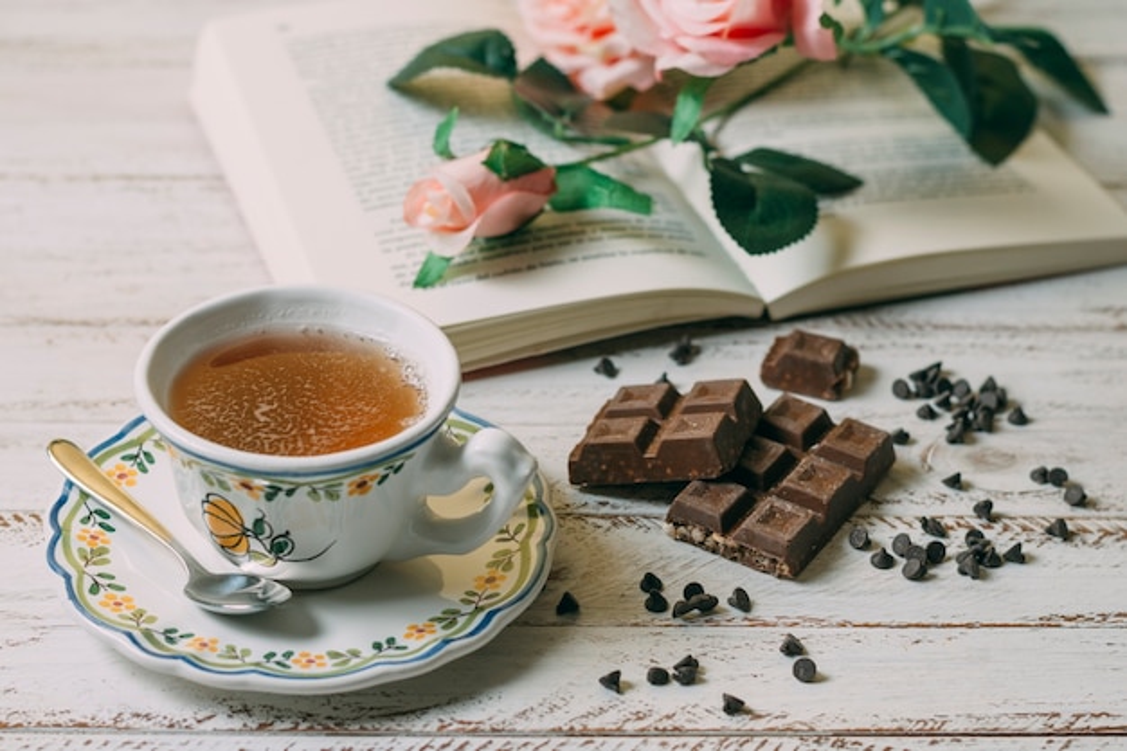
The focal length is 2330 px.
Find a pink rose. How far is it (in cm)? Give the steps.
Pixel: (474, 202)
Endpoints: (404, 213), (555, 188)
Apparent size = √((555 - 404)² + (213 - 188)²) = 153 px
Actual size ≈ 5.6 cm
Depth = focal length · actual size / apparent size = 2330 · 5.6 / 153 = 85.3 cm
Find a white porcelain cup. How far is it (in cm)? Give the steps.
Pixel: (337, 485)
Endpoints: (135, 377), (510, 514)
Apparent size = √((510 - 135)² + (514 - 377)²) = 399 px
Actual size ≈ 11.6 cm
Depth = focal length · actual size / apparent size = 2330 · 11.6 / 399 = 67.7 cm
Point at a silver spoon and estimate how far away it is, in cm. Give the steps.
Pixel: (197, 575)
Endpoints: (47, 447), (260, 611)
Apparent size = √((260 - 47)² + (611 - 447)²) = 269 px
Actual size ≈ 7.8 cm
Depth = focal length · actual size / apparent size = 2330 · 7.8 / 269 = 67.6 cm
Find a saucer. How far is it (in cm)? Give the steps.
Pixel: (310, 620)
Endpoints: (51, 566), (522, 609)
Apparent size = √((522 - 51)² + (609 - 566)²) = 473 px
Actual size ≈ 13.8 cm
Depth = focal length · actual size / apparent size = 2330 · 13.8 / 473 = 68.0 cm
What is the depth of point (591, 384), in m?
0.83
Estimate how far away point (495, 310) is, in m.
0.83
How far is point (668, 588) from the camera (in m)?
0.72
